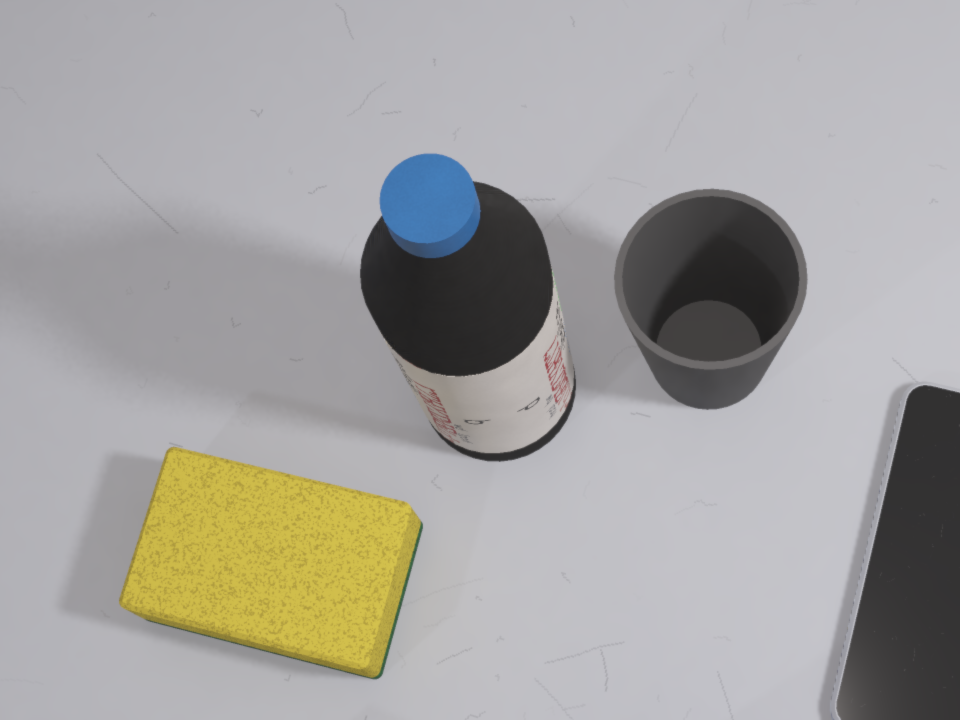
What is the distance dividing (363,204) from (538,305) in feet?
0.647

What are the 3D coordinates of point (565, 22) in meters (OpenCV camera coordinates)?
(0.038, -0.151, 0.789)

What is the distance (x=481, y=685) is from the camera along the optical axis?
707 millimetres

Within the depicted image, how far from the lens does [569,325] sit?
2.452 feet

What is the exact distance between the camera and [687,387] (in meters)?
0.685

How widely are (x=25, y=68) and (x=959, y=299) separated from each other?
16.97 inches

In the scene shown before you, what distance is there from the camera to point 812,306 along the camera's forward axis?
73.7cm

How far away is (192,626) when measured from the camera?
0.694 metres

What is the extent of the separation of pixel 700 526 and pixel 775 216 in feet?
0.451

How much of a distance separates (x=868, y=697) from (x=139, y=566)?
11.40 inches

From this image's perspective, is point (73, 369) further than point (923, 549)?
Yes

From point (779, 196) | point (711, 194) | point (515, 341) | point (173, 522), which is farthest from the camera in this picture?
point (779, 196)

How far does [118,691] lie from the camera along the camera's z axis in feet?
2.373

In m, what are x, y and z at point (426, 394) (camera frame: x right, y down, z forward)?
(-0.020, 0.013, 0.657)

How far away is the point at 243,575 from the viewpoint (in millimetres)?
695

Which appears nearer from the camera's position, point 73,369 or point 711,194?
point 711,194

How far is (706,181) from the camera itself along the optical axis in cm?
75.9

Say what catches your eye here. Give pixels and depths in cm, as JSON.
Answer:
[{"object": "sponge", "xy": [273, 562], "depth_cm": 69.5}]
